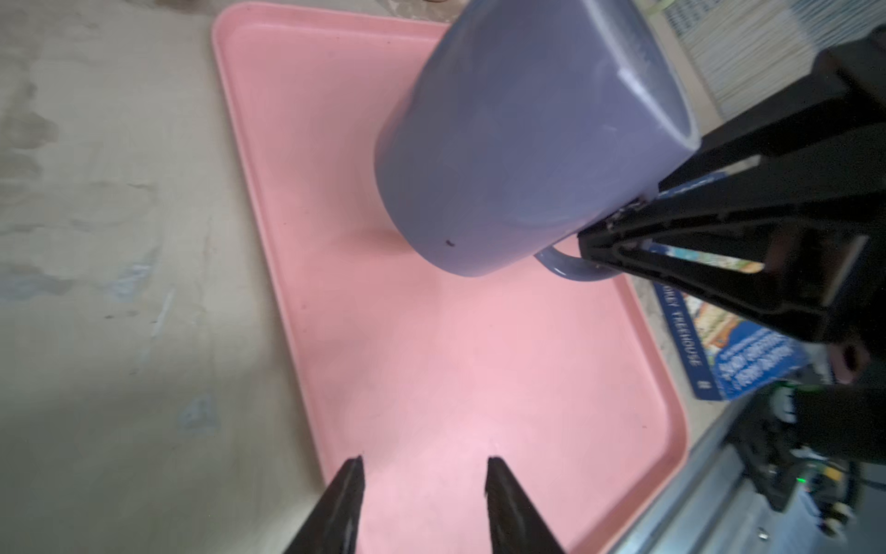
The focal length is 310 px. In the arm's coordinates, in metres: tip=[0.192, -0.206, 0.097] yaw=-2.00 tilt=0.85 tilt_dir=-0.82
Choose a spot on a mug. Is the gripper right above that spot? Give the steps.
Mug: pixel (540, 128)
Going straight down, the gripper lands at: (358, 414)
Gap right in the picture ≈ 0.017 m
Gap up in the picture ≈ 0.080 m
Picture right, in the arm's axes = (cos(yaw), sin(yaw)) = (cos(-2.00), sin(-2.00)) = (-0.416, -0.909)
Picture up, in the arm's axes = (-sin(yaw), cos(yaw)) = (0.909, -0.416)
Move = gap right · picture right + gap up · picture up = 0.017 · (-0.416, -0.909) + 0.080 · (0.909, -0.416) = (0.066, -0.049) m
Target = tip + move = (0.192, -0.206) + (0.066, -0.049) = (0.258, -0.255) m
Length of the move = √(0.066² + (-0.049)²) = 0.082 m
Lined up (within 0.02 m)? 0.082 ≥ 0.02, so no
